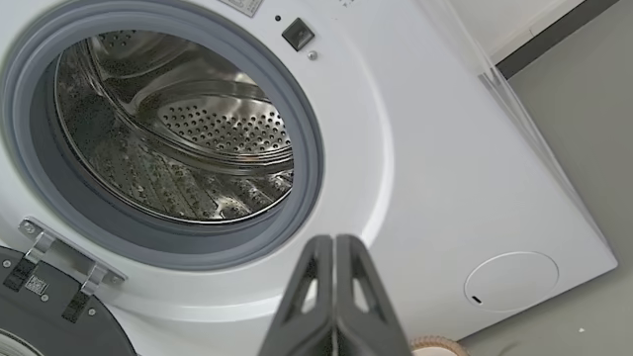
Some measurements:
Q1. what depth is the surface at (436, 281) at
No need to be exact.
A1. 0.59 m

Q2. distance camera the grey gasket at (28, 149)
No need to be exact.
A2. 0.54 m

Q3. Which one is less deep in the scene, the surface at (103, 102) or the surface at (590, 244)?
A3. The surface at (590, 244)

